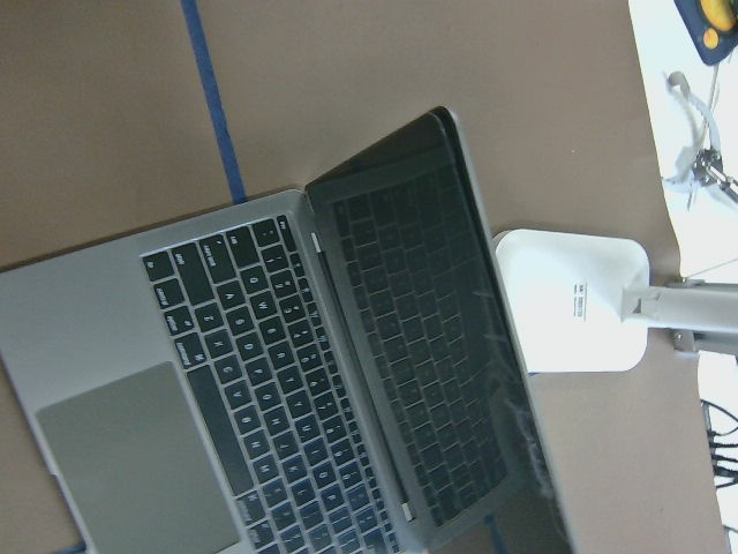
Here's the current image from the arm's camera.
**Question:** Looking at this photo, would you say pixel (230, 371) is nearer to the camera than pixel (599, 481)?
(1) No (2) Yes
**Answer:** 2

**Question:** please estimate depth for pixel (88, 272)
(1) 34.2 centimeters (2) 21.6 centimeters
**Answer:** 1

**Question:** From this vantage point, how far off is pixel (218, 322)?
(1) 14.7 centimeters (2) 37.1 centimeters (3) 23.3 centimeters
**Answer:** 2

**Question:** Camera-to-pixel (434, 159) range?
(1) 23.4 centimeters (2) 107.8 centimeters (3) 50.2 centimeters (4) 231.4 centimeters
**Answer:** 1

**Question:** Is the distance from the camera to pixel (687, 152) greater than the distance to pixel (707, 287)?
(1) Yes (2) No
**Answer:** 1

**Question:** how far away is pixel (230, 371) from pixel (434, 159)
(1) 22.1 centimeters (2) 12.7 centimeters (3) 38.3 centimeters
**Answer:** 1

